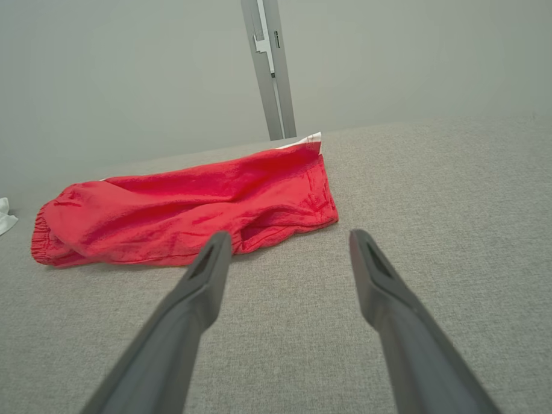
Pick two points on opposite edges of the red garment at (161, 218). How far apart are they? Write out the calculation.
Real span ≈ 31.2 cm
Opposite edges: (31, 245), (327, 184)
Span in the image = √((327 - 31)² + (245 - 184)²) = 302 px
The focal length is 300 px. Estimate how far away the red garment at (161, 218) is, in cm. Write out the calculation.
Distance from the camera = focal length · real span / span in the image = 300 · 31.2 / 302 = 31.0 cm
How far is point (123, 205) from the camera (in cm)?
28.5
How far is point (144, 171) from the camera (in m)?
0.481
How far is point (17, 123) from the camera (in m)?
0.817
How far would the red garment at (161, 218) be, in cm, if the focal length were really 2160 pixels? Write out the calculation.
Distance from the camera = focal length · real span / span in the image = 2160 · 31.2 / 302 = 223.2 cm
